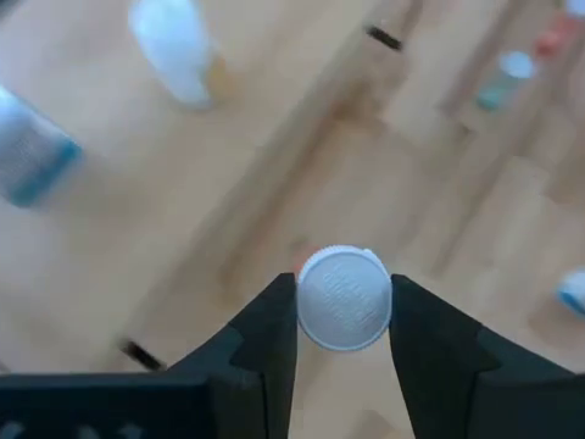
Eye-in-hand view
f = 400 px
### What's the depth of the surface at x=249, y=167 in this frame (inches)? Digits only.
9.4

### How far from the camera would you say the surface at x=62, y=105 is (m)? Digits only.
0.245

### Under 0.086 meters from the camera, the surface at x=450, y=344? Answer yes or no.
Yes

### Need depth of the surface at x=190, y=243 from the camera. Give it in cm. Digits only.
22.9

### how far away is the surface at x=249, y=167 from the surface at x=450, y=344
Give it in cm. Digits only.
18.7

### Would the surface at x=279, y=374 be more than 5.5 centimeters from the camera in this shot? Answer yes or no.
Yes

